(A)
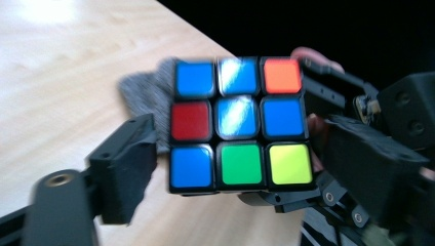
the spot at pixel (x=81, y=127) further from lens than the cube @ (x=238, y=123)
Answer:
Yes
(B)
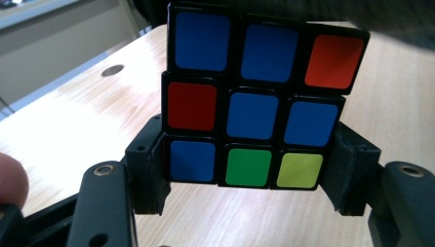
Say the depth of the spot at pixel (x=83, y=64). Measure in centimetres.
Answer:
150.4
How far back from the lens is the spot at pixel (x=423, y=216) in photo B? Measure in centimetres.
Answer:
5.1
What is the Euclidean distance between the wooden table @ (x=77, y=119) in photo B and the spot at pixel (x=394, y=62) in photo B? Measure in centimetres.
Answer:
45.9
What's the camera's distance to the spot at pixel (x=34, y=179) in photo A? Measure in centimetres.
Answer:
16.8
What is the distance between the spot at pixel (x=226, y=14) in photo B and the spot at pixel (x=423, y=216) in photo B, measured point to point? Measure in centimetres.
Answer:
7.1
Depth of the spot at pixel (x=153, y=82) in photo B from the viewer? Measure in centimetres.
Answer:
38.3
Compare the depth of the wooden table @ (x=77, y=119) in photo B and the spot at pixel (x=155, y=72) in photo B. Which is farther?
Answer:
spot at pixel (x=155, y=72) in photo B
